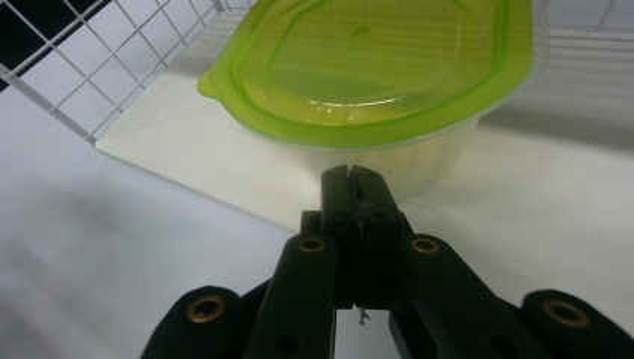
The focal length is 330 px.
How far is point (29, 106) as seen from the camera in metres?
0.300

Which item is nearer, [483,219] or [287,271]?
[287,271]

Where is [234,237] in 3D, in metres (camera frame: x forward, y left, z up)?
(0.170, 0.043, -0.030)

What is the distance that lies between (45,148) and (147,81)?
0.094 meters

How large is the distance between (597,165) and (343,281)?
0.119 metres

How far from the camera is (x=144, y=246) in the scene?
0.180m

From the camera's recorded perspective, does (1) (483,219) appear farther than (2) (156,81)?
No

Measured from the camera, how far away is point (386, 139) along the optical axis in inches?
2.91

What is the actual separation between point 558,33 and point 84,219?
11.55 inches

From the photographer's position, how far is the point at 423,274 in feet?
0.211

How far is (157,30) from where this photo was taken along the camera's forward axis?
322 mm

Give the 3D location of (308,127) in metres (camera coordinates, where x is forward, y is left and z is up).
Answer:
(0.094, 0.002, 0.015)

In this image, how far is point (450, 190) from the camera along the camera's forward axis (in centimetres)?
13.8

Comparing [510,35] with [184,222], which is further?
[184,222]

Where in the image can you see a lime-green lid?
[374,68]

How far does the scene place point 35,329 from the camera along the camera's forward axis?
6.57 inches

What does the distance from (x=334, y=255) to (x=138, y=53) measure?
0.323 m

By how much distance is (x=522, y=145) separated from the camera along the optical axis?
0.461ft
